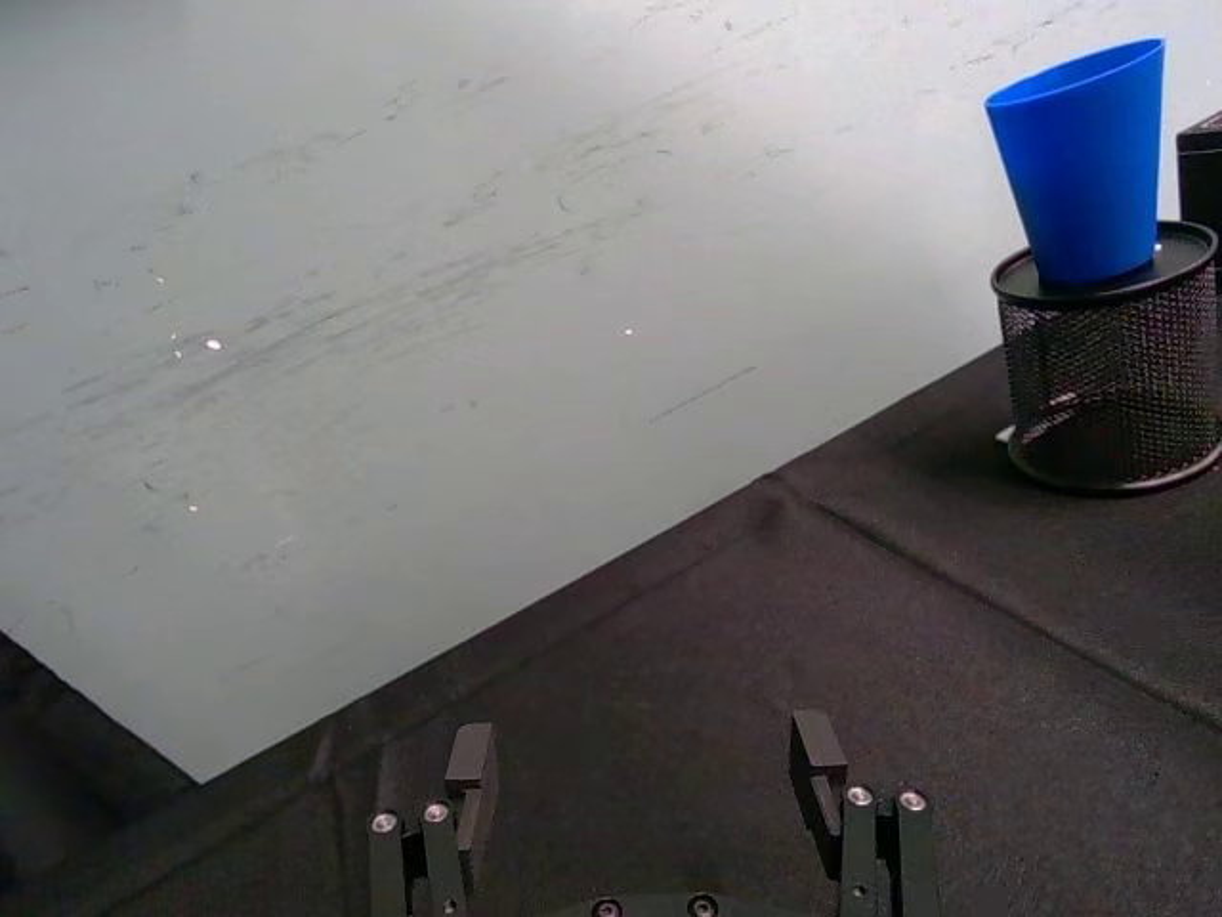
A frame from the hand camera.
Q: Please, the length of the blue cup at (1075, 125)?
a: 3.5 in
b: 5.9 in
A: a
Q: Find the distance between the blue cup at (1075, 125) and the camera.
a: 18.3 in
b: 11.2 in
A: b
